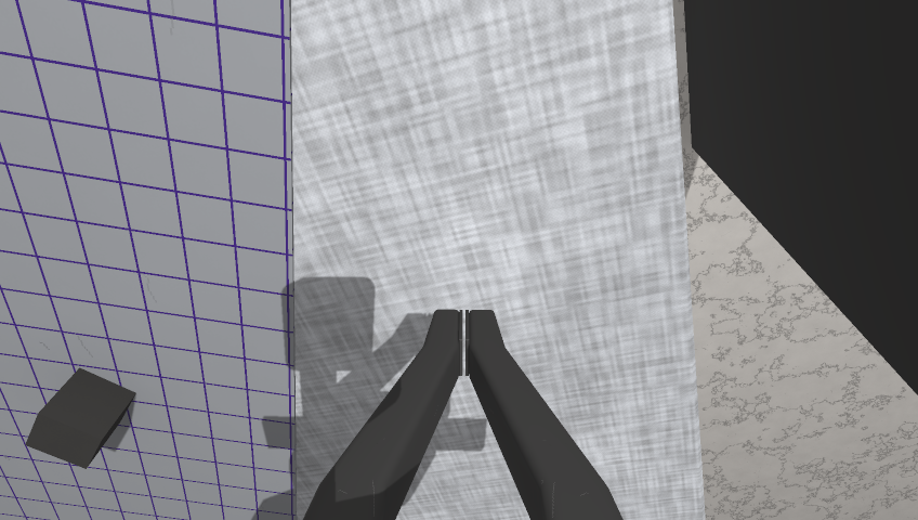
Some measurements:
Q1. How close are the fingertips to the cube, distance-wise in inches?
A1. About 7.2 inches.

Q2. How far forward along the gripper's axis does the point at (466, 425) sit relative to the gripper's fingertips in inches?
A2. About 2.5 inches.

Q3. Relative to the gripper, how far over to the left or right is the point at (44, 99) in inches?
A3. 5.3 inches left.

